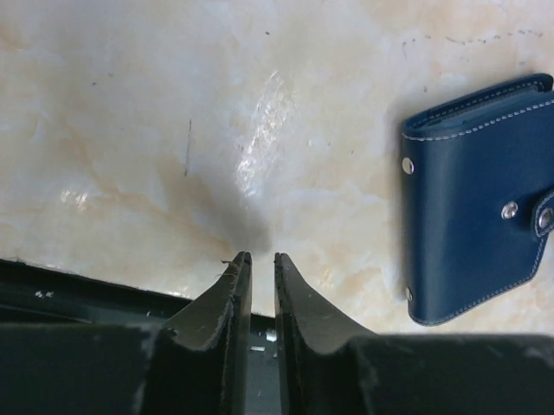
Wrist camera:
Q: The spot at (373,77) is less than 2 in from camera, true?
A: no
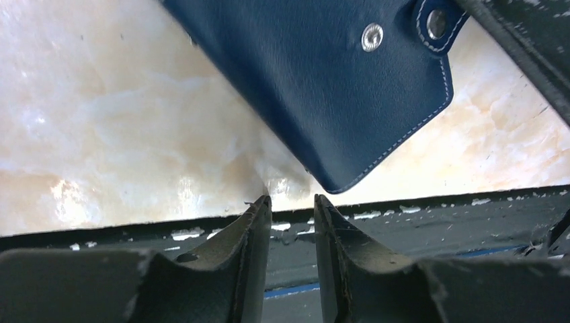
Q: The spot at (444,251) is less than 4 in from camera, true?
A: no
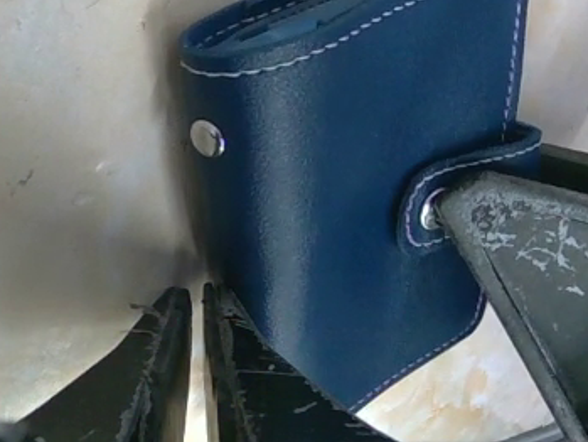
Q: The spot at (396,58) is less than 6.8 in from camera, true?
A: yes
